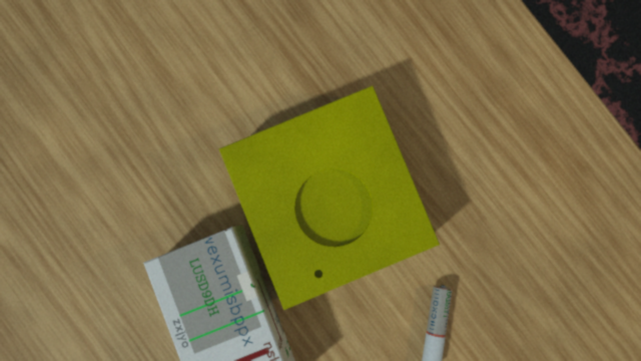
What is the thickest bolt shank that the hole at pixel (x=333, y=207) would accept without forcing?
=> ~4.0 centimetres
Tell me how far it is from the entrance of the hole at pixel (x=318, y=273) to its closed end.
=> ~0.4 centimetres
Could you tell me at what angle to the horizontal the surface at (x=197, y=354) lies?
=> ~0 degrees
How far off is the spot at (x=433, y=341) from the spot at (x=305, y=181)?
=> ~11.2 centimetres
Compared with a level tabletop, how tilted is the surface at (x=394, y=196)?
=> ~0 degrees
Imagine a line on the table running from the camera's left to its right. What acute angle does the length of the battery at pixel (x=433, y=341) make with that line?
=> ~81 degrees
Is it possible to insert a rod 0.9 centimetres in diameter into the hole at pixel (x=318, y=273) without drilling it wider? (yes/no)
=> no
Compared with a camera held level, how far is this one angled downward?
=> ~87 degrees
